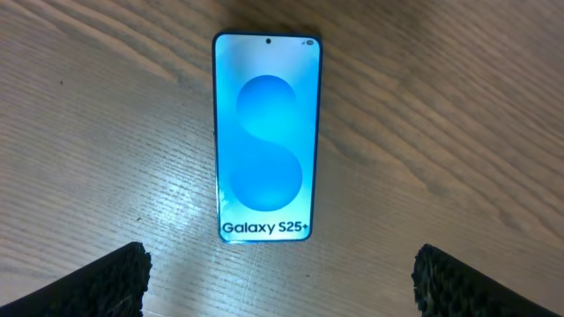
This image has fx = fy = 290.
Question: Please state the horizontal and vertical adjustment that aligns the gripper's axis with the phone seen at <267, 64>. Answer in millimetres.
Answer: Go 11 millimetres left and 44 millimetres up.

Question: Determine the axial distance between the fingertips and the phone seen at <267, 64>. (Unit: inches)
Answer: About 5.3 inches.

